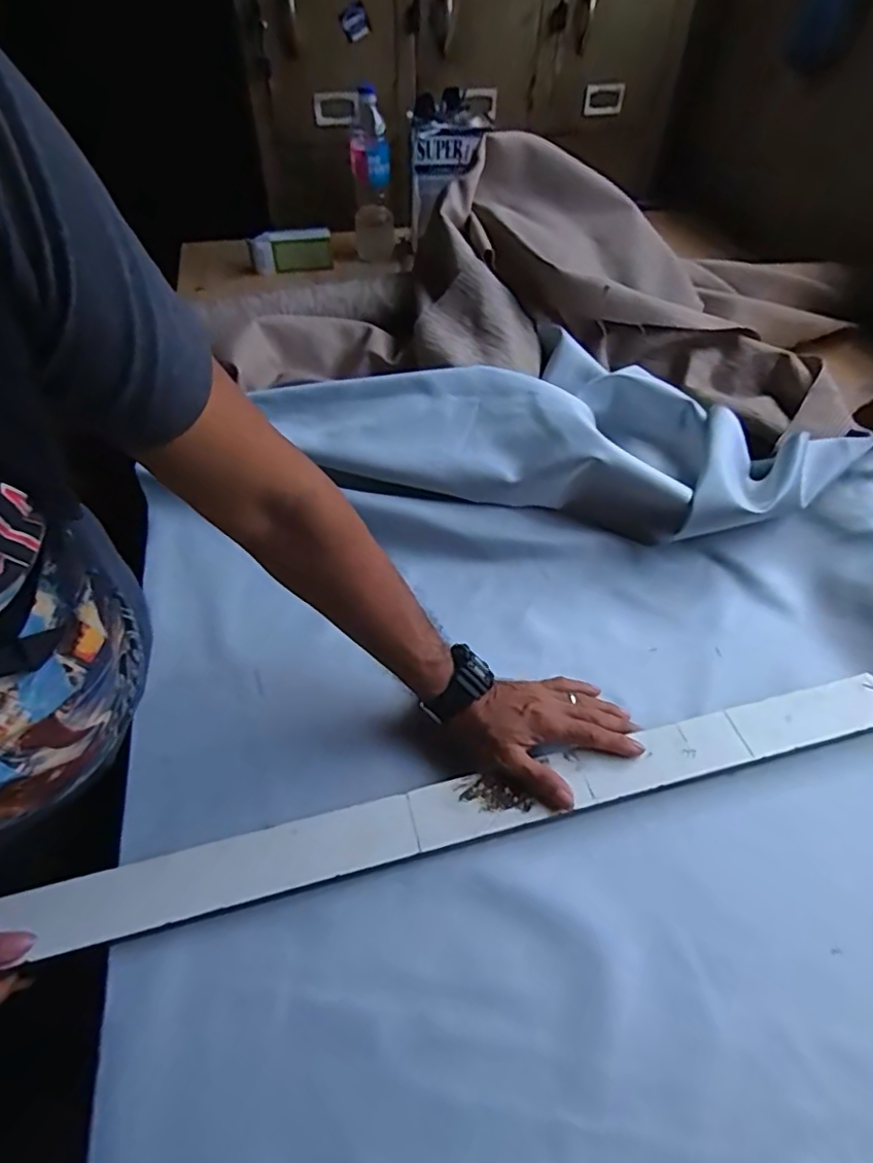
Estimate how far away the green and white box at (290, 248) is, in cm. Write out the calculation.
Edge pixels: (249, 254), (331, 248)
True size ≈ 16.2 cm
Size in pixels = √((331 - 249)² + (254 - 248)²) = 82 px
Focal length ≈ 590 px
Depth = focal length × true size / size in pixels = 590 × 16.2 / 82 = 116.6 cm
